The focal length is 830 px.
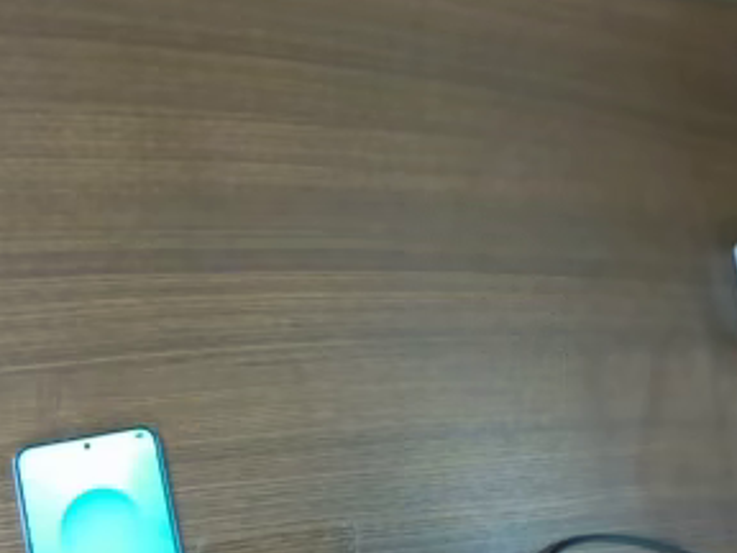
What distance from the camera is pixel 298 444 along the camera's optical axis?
0.438 meters

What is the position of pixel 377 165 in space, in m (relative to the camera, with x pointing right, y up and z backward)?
(0.003, 0.067, -0.518)

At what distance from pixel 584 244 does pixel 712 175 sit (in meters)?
0.147

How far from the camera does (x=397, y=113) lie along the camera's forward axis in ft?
1.767

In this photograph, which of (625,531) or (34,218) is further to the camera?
(625,531)

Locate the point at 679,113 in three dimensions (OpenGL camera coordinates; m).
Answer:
(0.227, 0.119, -0.665)

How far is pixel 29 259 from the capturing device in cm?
39.8

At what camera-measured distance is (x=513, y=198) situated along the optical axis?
0.562 metres

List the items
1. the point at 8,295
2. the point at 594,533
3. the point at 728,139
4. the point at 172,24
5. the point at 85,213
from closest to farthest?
the point at 8,295, the point at 85,213, the point at 172,24, the point at 594,533, the point at 728,139

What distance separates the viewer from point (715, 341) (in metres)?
0.611

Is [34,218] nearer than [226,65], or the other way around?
[34,218]

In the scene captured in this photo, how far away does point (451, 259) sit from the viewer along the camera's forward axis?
1.717 feet

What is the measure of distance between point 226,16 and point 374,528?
309mm

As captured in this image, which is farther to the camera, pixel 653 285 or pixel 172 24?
pixel 653 285

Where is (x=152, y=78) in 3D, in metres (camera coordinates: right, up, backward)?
(-0.123, 0.112, -0.463)

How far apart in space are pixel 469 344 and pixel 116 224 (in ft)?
0.723

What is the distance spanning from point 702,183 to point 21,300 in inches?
19.52

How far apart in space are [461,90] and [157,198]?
0.229m

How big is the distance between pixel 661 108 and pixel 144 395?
45.0 cm

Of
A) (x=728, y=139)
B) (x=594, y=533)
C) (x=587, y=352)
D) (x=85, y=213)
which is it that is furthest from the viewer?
(x=728, y=139)

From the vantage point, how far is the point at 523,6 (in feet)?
2.038

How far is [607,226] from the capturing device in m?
0.595

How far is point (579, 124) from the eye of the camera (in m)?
0.612
